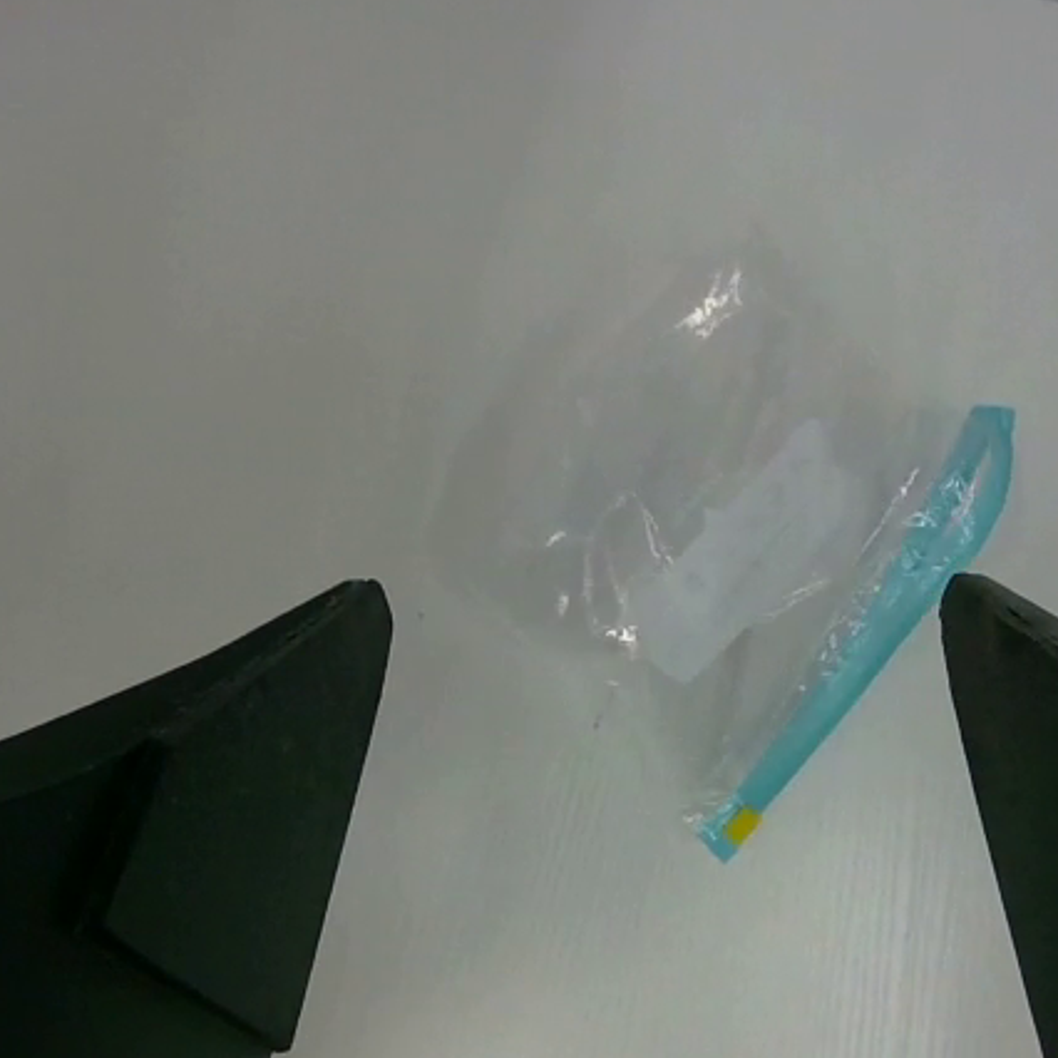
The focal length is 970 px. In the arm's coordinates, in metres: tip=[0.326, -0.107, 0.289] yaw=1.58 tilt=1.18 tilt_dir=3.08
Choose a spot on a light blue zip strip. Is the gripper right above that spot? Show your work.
Light blue zip strip: pixel (905, 582)
Going straight down, the gripper lands at: (559, 718)
Error right in the picture ≈ 0.154 m
Error up in the picture ≈ 0.062 m
Picture right, in the arm's axes = (cos(yaw), sin(yaw)) = (cos(1.58), sin(1.58)) = (-0.009, 1.000)
Picture up, in the arm's axes = (-sin(yaw), cos(yaw)) = (-1.000, -0.009)
Move = error right · picture right + error up · picture up = 0.154 · (-0.009, 1.000) + 0.062 · (-1.000, -0.009) = (-0.063, 0.153) m
Target = tip + move = (0.326, -0.107) + (-0.063, 0.153) = (0.263, 0.046) m
Distance to move = √((-0.063)² + 0.153²) = 0.165 m
Lined up (within 0.02 m)? 0.165 ≥ 0.02, so no
